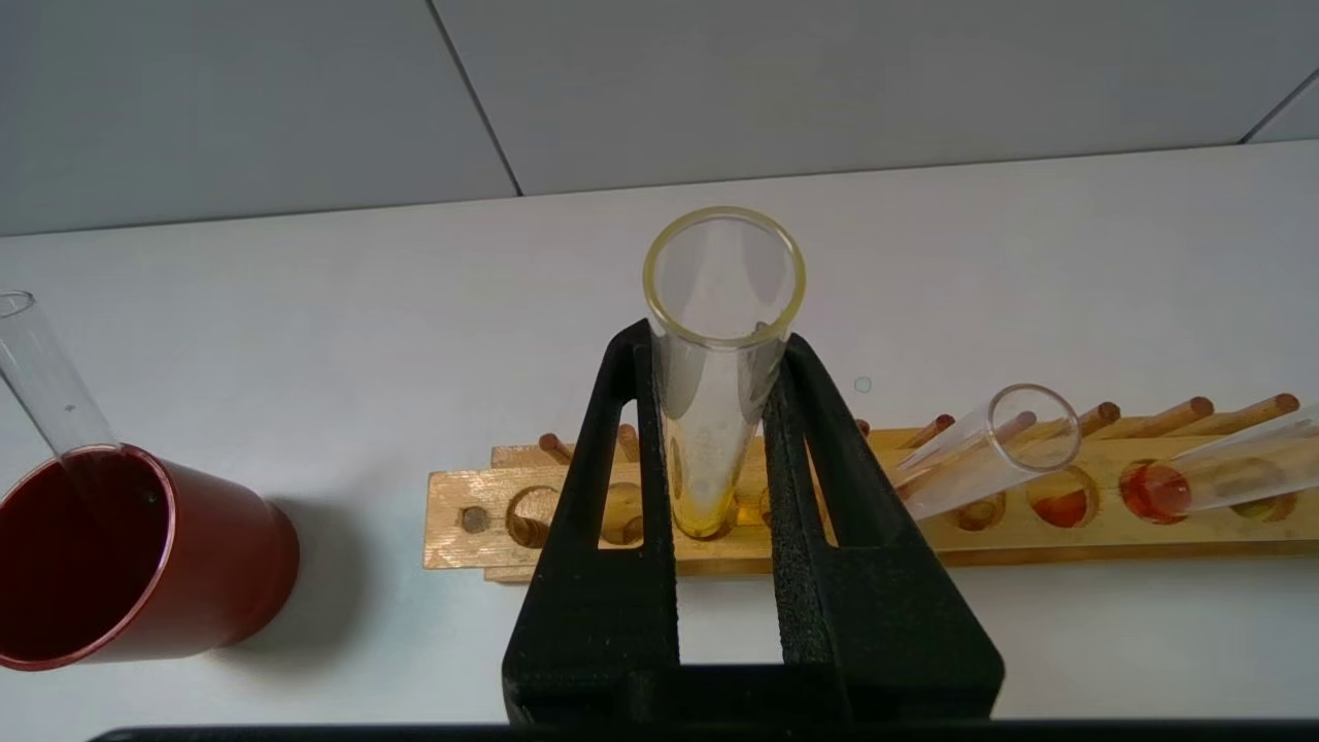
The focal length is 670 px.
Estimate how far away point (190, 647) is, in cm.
27.7
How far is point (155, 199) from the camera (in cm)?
40.3
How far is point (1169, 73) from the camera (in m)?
0.32
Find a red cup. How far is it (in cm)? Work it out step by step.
Position in the image: (176, 575)
Edge pixels: (134, 446), (154, 658)
Span in pixels = sqrt((154 - 134)**2 + (658 - 446)**2) = 213 px
Physical span ~ 8.3 cm
Depth = focal length * physical span / span in pixels = 670 * 8.3 / 213 = 26.1 cm
